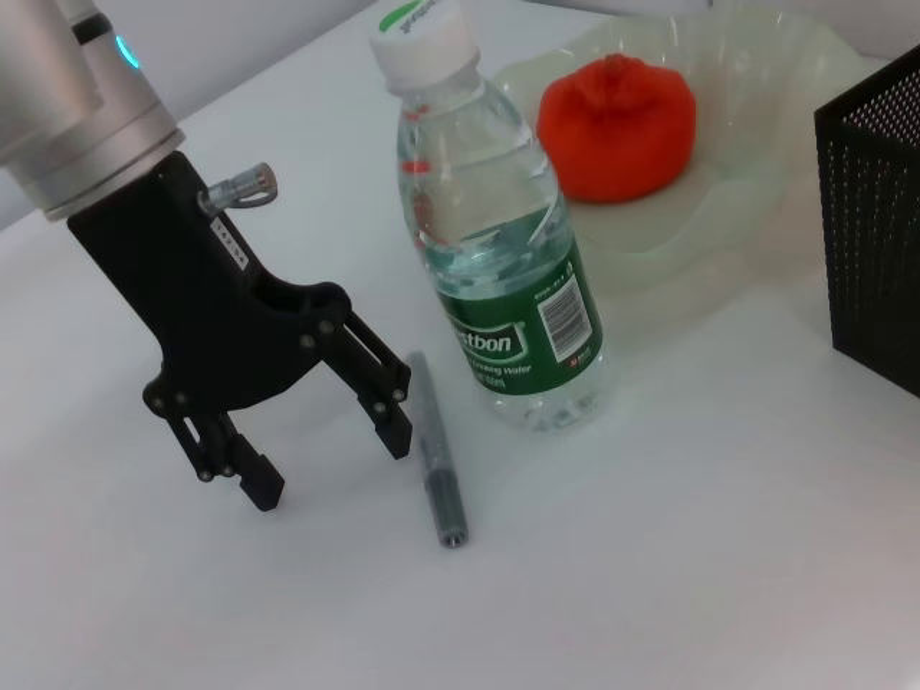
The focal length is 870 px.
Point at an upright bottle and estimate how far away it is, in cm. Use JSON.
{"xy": [502, 275], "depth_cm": 30.5}
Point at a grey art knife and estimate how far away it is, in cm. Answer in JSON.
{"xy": [434, 457], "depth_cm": 35.8}
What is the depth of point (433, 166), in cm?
29.1
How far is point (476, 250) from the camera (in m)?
0.301
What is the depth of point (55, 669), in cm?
35.6
